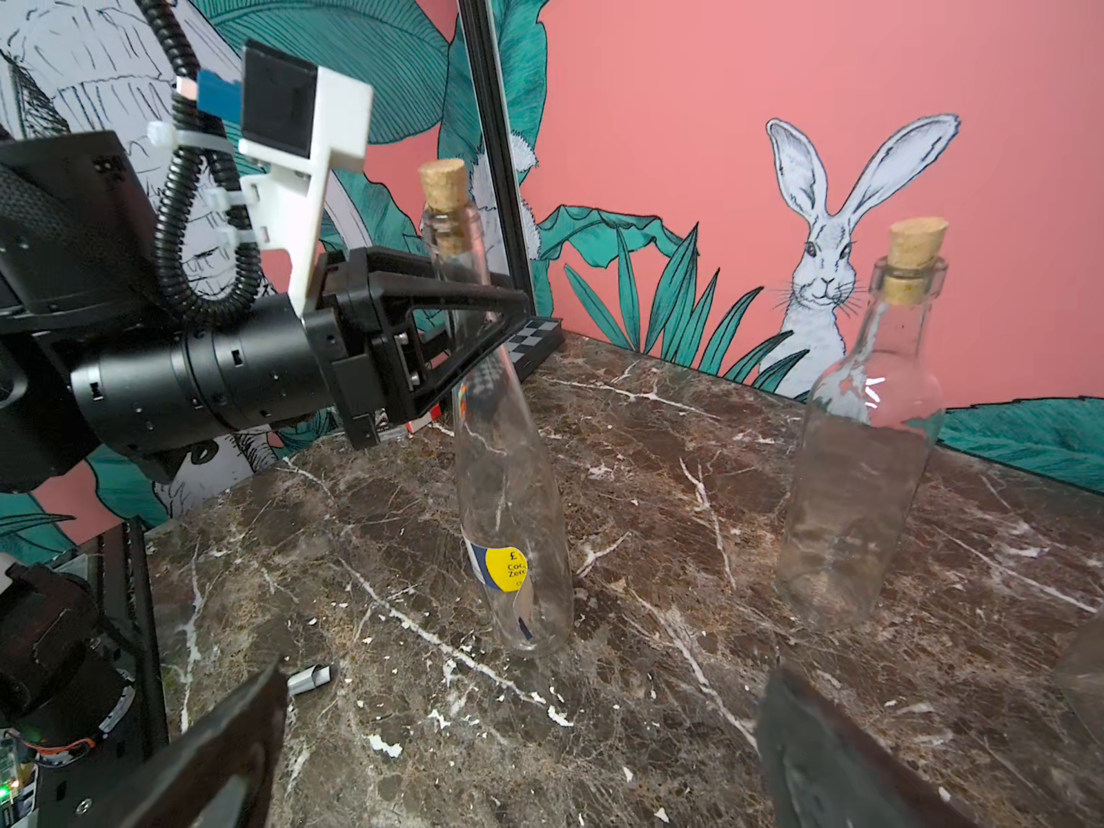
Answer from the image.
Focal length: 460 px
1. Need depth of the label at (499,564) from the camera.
The label at (499,564) sits about 12.2in away.
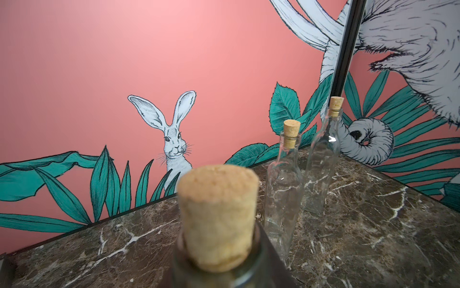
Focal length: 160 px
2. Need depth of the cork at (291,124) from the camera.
The cork at (291,124) sits about 8.9in away.
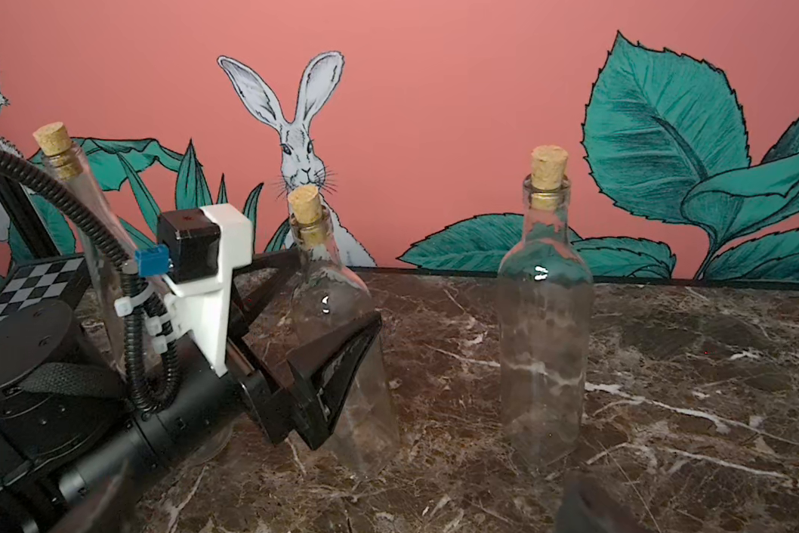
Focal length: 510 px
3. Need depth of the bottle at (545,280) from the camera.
The bottle at (545,280) sits about 14.0in away.
